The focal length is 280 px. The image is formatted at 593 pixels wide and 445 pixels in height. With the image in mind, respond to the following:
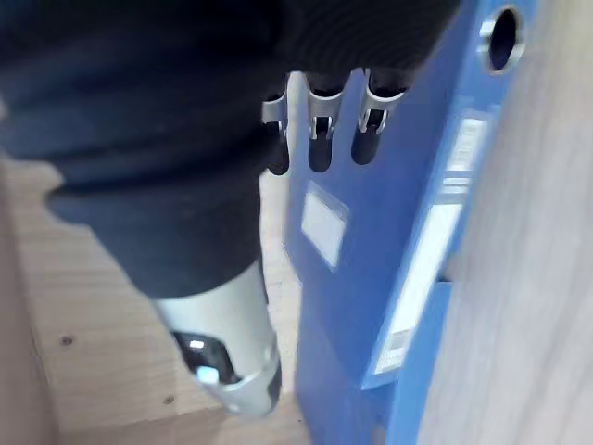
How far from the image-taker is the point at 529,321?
164 mm

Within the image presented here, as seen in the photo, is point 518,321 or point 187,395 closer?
point 518,321

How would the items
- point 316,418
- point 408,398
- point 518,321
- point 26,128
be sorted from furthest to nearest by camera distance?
point 316,418 > point 408,398 > point 518,321 > point 26,128

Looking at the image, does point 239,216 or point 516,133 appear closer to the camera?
point 239,216

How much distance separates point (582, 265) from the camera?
140mm

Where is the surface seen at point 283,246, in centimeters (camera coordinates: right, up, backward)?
(-0.7, -1.9, -40.1)

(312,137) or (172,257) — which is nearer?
(172,257)

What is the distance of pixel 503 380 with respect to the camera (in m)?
0.179

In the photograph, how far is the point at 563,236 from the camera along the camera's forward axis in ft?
0.483

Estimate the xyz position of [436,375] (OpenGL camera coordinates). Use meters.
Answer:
(0.122, -0.118, -0.230)

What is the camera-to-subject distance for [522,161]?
164 millimetres

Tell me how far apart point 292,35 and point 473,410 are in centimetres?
25.8

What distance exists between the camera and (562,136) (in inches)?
5.72

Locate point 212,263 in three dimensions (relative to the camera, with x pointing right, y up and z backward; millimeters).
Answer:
(-17, -7, -65)

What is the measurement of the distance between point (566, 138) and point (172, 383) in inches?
19.09

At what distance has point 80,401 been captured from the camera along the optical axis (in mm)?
364

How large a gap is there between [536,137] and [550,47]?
47 mm

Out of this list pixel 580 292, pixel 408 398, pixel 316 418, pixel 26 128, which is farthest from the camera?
pixel 316 418

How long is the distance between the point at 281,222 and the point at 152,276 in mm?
335

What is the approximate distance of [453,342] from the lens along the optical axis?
0.214 metres

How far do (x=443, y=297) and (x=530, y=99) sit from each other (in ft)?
0.452

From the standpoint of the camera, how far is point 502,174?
175mm

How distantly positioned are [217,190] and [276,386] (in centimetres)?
8.2
